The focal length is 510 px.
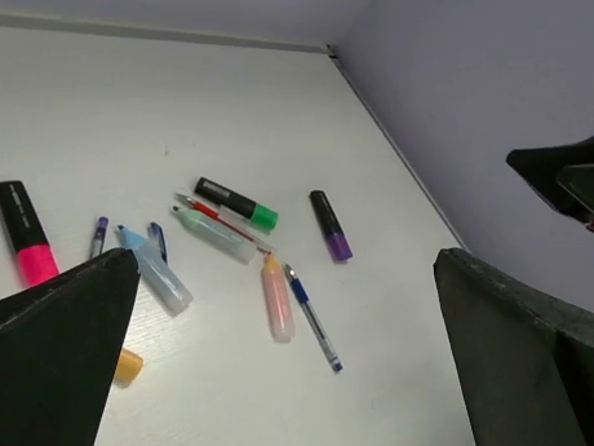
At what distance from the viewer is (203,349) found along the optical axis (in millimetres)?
483

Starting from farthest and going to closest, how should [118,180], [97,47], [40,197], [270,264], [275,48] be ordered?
1. [275,48]
2. [97,47]
3. [270,264]
4. [118,180]
5. [40,197]

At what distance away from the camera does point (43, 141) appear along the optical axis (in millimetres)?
506

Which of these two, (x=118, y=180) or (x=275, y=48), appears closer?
(x=118, y=180)

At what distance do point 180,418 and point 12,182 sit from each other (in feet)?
0.836

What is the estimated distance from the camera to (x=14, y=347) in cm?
9.0

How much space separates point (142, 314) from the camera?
0.468 m

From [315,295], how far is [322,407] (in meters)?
0.130

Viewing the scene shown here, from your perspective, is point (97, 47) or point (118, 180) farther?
point (97, 47)

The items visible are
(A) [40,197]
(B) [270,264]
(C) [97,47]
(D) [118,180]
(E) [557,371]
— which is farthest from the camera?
(C) [97,47]

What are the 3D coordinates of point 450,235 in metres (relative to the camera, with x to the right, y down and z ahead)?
(0.257, 0.021, 0.847)

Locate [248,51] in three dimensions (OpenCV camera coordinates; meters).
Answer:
(-0.078, -0.278, 0.809)

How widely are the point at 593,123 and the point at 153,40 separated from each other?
0.647m

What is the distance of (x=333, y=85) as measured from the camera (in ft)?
2.975

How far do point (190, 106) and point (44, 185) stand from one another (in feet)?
0.768

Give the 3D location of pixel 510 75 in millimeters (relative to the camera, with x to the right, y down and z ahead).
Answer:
(345, -238, 798)

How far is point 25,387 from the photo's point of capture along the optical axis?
9.4 cm

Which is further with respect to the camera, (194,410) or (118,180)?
(118,180)

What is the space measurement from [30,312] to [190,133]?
1.821 ft

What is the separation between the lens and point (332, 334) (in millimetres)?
583

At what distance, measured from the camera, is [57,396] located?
0.348 feet

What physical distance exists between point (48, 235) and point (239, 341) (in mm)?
205

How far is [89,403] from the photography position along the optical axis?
12.2 centimetres
